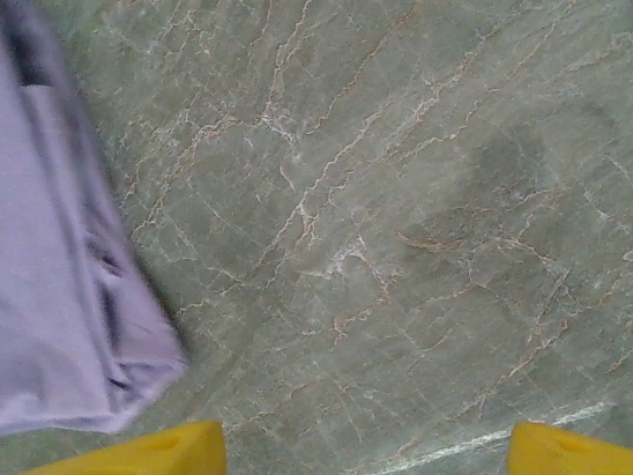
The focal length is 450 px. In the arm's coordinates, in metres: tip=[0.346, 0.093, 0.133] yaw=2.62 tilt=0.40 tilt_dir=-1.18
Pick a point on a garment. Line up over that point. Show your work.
Garment: at (88, 351)
Spot straight below the gripper: (450, 300)
Gap right in the image ~ -0.192 m
Gap up in the image ~ -0.039 m
Image right, in the arm's axes = (cos(yaw), sin(yaw)) = (cos(2.62), sin(2.62)) = (-0.867, 0.498)
Image up, in the arm's axes = (-sin(yaw), cos(yaw)) = (-0.498, -0.867)
Move = gap right * image right + gap up * image up = -0.192 * (-0.867, 0.498) + (-0.039) * (-0.498, -0.867) = (0.186, -0.062) m
Goal = tip + move = (0.346, 0.093) + (0.186, -0.062) = (0.532, 0.031) m
Distance to move = sqrt(0.186**2 + (-0.062)**2) = 0.196 m
Already lined up (within 0.02 m)? 0.196 >= 0.02, so no
